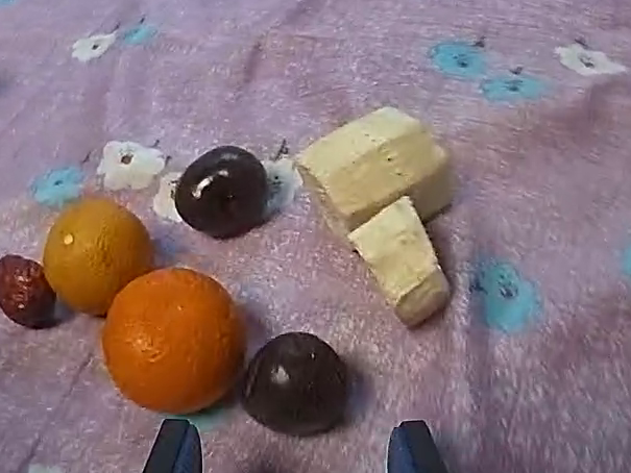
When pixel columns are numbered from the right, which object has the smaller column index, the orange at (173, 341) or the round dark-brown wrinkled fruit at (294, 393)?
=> The round dark-brown wrinkled fruit
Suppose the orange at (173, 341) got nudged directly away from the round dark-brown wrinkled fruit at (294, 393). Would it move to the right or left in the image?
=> Left
